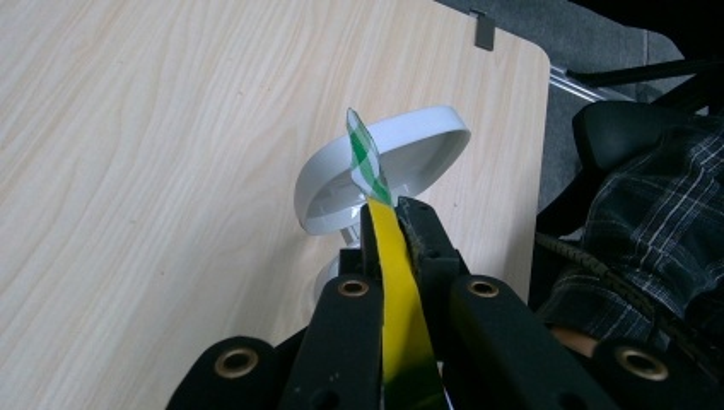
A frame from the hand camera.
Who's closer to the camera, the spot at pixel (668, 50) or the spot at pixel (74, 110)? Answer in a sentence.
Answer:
Between the spot at pixel (668, 50) and the spot at pixel (74, 110), the one more in the foreground is the spot at pixel (74, 110).
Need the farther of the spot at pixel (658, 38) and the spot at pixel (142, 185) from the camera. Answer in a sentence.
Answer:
Between the spot at pixel (658, 38) and the spot at pixel (142, 185), the object deeper in the scene is the spot at pixel (658, 38).
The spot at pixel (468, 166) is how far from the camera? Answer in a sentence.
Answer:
The distance from the camera to the spot at pixel (468, 166) is 35 centimetres.
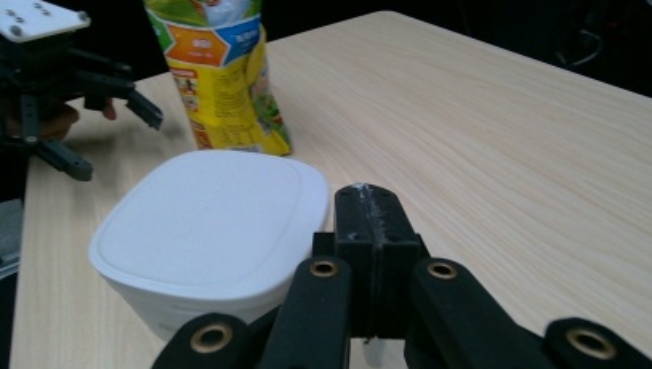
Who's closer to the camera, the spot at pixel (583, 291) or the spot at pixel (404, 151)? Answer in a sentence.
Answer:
Between the spot at pixel (583, 291) and the spot at pixel (404, 151), the one more in the foreground is the spot at pixel (583, 291).
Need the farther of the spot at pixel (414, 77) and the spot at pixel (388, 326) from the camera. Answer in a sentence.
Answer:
Between the spot at pixel (414, 77) and the spot at pixel (388, 326), the object deeper in the scene is the spot at pixel (414, 77).
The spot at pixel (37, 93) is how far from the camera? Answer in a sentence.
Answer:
The distance from the camera to the spot at pixel (37, 93) is 30 centimetres.
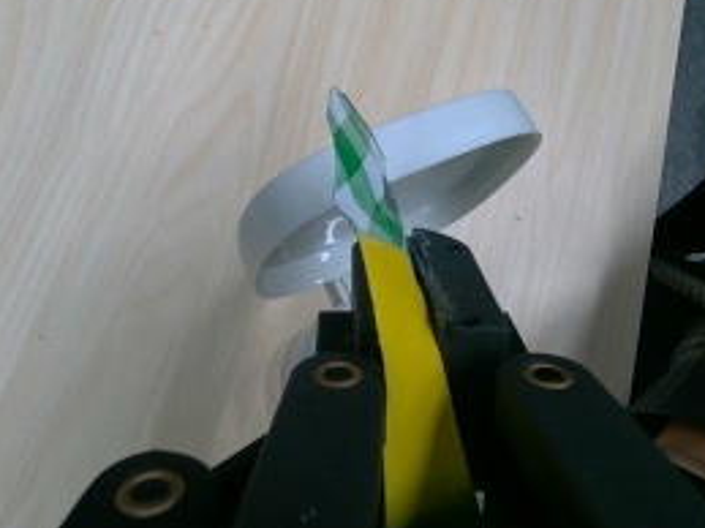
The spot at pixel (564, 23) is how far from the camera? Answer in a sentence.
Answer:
The distance from the camera to the spot at pixel (564, 23) is 35 centimetres.
